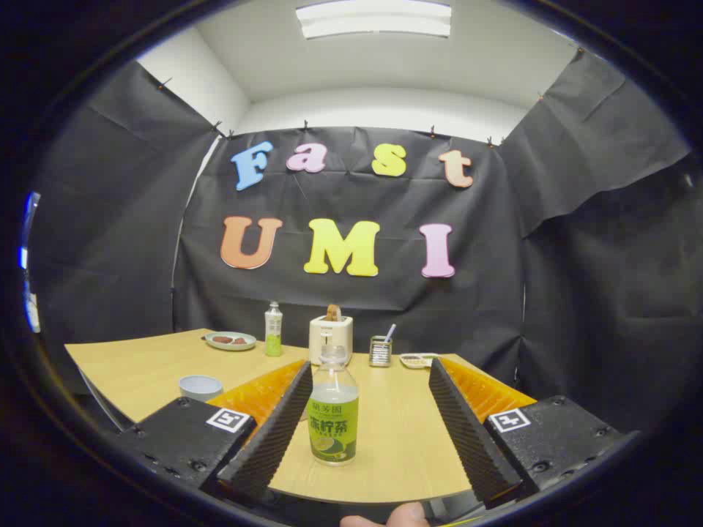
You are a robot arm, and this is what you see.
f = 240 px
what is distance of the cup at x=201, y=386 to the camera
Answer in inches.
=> approx. 10.0 in
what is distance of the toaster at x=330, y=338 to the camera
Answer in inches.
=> approx. 27.4 in
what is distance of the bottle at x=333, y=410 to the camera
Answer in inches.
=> approx. 7.5 in
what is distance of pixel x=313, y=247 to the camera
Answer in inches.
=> approx. 42.0 in
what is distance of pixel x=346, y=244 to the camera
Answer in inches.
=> approx. 41.8 in
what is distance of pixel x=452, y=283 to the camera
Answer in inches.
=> approx. 38.3 in
